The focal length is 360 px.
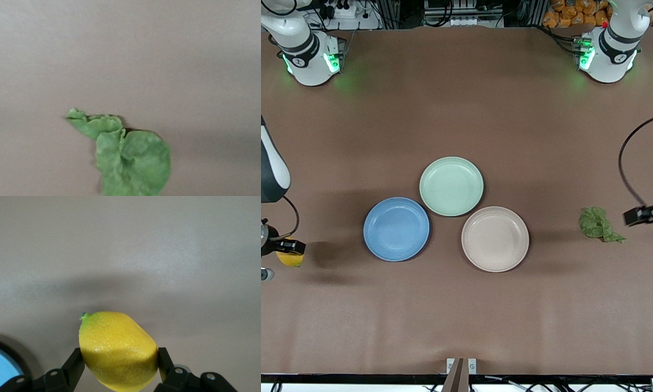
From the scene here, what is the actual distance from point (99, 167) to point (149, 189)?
2.67 inches

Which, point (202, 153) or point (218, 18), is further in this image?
point (202, 153)

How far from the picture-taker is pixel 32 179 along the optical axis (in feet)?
1.445

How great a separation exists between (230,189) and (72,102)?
0.220m

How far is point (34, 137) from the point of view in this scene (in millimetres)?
431

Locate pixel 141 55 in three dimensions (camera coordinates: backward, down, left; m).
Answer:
(-0.414, -0.049, -0.012)

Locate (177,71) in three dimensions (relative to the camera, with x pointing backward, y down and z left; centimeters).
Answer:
(-41.6, -3.1, -5.4)

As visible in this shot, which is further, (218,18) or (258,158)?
(258,158)

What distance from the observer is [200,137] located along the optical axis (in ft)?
1.410

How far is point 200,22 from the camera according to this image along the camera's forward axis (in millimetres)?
407

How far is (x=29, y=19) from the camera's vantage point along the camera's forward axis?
408 mm

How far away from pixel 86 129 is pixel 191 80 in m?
0.137

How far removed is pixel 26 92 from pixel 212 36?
0.744 ft

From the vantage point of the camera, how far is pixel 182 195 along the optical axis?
0.442m

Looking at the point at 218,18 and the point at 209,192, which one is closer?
the point at 218,18

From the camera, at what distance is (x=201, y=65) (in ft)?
1.362

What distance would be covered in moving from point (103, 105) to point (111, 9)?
0.366ft

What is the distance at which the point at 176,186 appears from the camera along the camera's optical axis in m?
0.440

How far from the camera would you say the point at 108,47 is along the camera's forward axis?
413mm

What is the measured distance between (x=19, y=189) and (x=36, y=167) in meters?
0.038

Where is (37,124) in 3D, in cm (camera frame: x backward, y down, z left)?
(-42.8, 3.2, 11.3)
